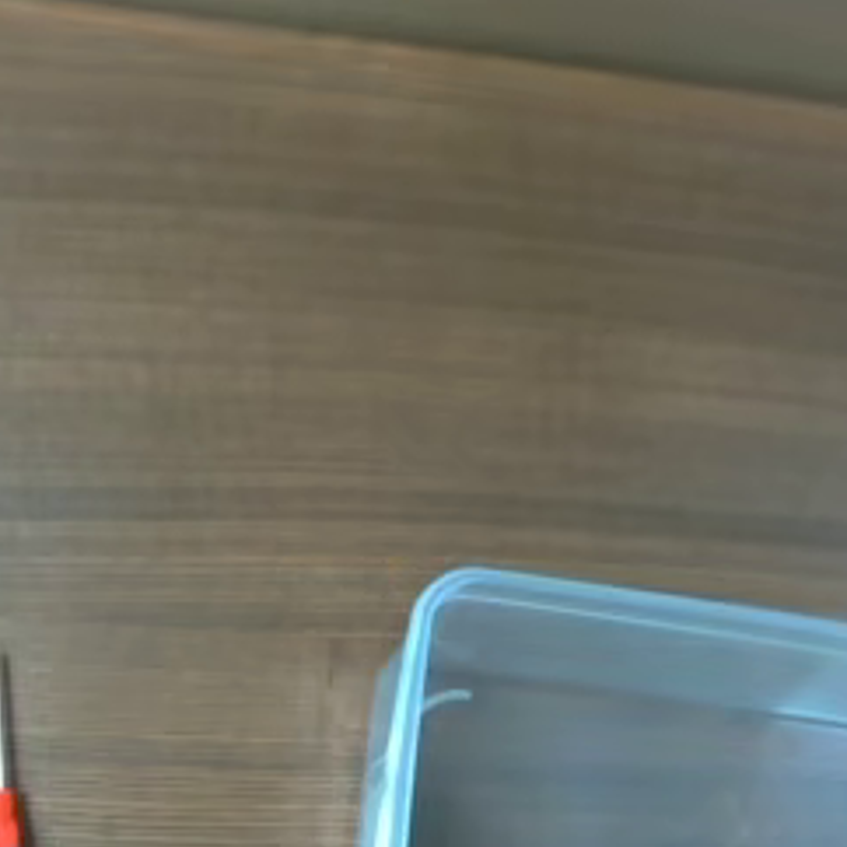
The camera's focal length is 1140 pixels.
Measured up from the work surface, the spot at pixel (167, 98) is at 0.0 in.
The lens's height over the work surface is 16.6 in.
